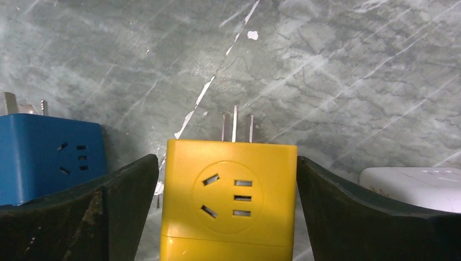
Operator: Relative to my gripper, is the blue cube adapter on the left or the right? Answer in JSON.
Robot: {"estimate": "left"}
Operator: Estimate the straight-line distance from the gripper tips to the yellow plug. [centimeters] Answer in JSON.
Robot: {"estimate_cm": 4.9}
